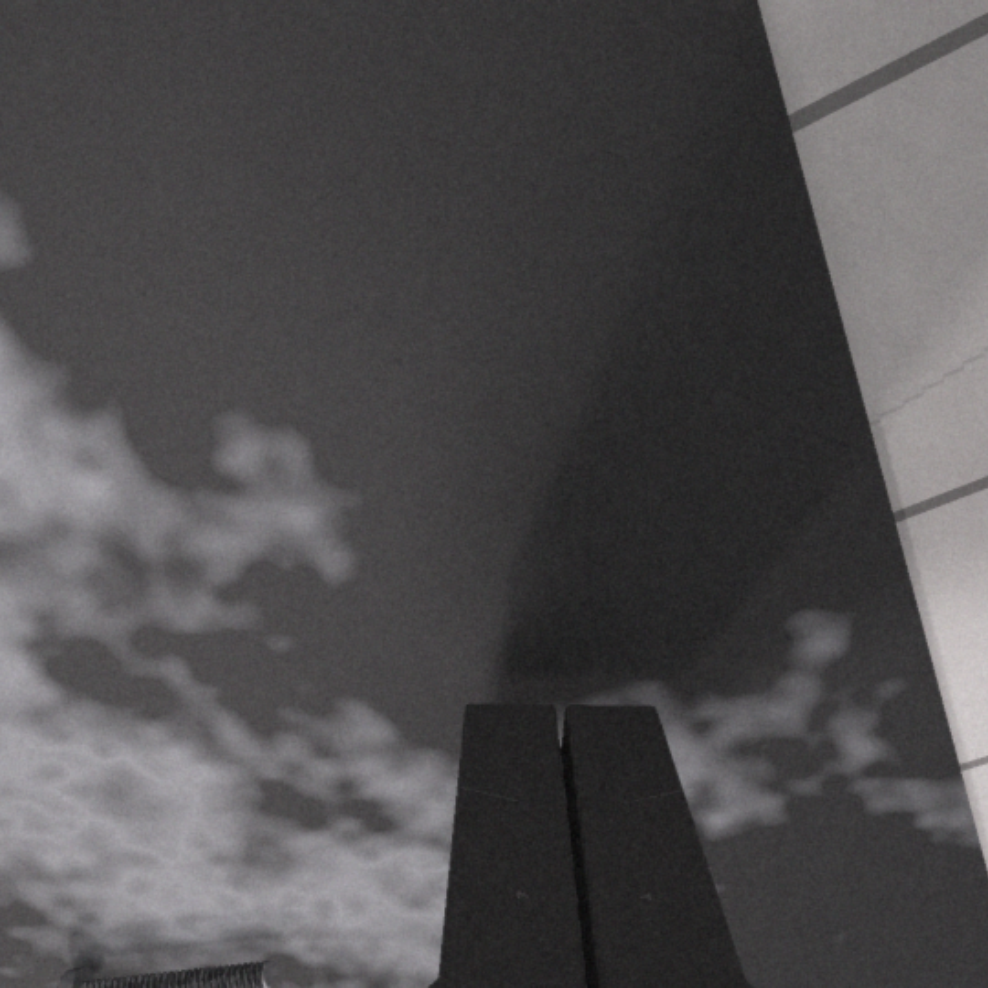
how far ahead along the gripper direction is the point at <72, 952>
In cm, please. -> 0.6 centimeters
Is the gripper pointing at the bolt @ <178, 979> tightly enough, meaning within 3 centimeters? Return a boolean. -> false
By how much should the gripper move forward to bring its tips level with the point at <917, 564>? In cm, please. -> 0.5 centimeters
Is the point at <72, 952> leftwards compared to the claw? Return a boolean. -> true
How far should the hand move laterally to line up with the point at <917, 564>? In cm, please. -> right: 2.8 centimeters
